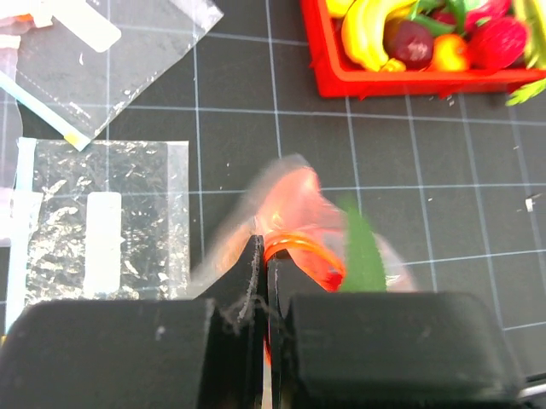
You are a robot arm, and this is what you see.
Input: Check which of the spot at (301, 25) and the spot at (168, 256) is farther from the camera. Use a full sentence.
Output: Looking at the spot at (301, 25) and the spot at (168, 256), the one further back is the spot at (301, 25).
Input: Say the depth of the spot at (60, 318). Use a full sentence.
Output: Seen from the camera, the spot at (60, 318) lies at a depth of 33 mm.
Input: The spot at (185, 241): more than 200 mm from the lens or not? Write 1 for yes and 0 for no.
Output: 1
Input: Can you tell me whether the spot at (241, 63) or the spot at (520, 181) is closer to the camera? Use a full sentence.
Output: Between the spot at (241, 63) and the spot at (520, 181), the lens is nearest to the spot at (241, 63).
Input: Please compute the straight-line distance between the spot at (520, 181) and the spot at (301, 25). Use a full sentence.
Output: A string stretched from the spot at (520, 181) to the spot at (301, 25) would measure 432 mm.
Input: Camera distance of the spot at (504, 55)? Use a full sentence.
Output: The z-distance from the camera to the spot at (504, 55) is 435 mm.
